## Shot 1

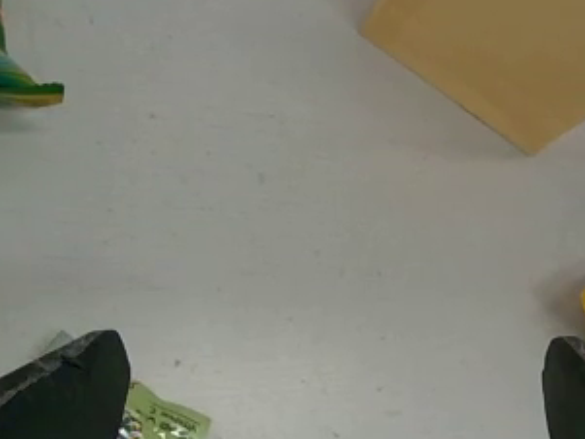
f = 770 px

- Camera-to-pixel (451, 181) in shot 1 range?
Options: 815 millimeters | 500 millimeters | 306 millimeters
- 500 millimeters
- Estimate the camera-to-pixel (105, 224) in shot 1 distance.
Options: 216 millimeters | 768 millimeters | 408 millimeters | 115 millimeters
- 408 millimeters
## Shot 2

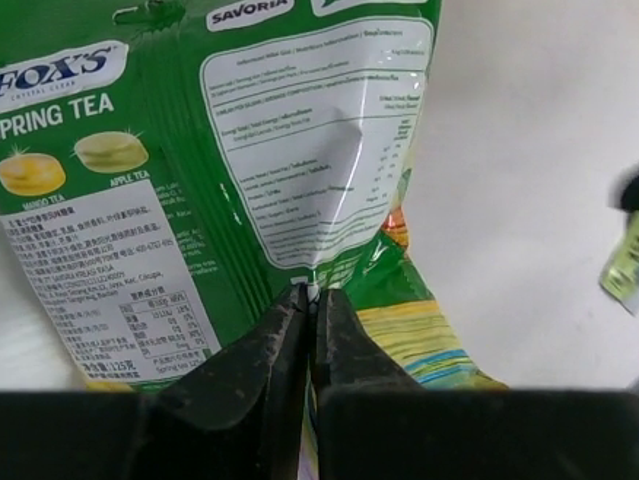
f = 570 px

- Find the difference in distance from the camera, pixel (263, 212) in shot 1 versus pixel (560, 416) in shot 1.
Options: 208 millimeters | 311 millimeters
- 311 millimeters
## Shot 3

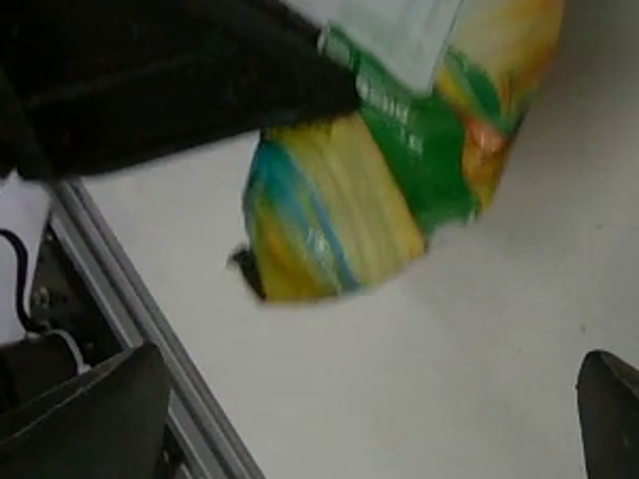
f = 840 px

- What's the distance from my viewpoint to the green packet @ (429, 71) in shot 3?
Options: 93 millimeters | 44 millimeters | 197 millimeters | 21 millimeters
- 197 millimeters
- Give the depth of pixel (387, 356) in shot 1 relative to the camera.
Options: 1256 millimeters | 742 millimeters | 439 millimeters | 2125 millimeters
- 439 millimeters
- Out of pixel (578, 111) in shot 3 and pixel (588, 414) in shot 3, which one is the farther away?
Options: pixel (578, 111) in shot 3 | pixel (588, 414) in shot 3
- pixel (578, 111) in shot 3
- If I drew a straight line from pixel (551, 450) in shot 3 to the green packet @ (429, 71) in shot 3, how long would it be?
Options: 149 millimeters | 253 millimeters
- 149 millimeters
